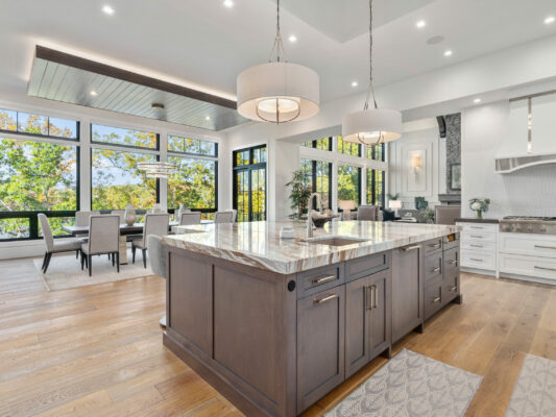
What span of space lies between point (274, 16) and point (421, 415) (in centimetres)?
405

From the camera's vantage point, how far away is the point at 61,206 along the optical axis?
631 cm

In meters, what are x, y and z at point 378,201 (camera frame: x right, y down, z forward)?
(4.11, -0.28, 11.87)

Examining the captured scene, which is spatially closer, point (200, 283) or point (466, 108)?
point (200, 283)

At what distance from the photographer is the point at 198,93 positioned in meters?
5.46

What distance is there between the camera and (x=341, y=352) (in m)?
1.64

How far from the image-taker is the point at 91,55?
4449mm

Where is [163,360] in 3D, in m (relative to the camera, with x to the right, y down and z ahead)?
(-0.82, 1.09, 2.07)

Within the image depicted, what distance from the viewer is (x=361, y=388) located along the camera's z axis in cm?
173

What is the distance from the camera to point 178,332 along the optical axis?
84.3 inches

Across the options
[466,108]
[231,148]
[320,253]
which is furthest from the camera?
[231,148]

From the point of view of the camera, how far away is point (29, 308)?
10.1 ft

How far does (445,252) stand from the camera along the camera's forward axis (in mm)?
2866

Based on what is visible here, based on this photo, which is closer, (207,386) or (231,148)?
(207,386)

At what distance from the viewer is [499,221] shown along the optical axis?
4135 millimetres

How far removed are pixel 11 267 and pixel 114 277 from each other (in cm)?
225

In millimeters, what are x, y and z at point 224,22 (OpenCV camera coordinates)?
(-666, -2332, 3629)

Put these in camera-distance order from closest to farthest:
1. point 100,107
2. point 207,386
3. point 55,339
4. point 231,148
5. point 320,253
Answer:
point 320,253 < point 207,386 < point 55,339 < point 100,107 < point 231,148

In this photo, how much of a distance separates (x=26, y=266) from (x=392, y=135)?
6209 millimetres

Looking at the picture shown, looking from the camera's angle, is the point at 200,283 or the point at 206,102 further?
the point at 206,102

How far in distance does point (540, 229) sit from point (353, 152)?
6.97m

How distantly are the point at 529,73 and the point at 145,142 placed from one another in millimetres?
7671

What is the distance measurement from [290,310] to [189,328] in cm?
102
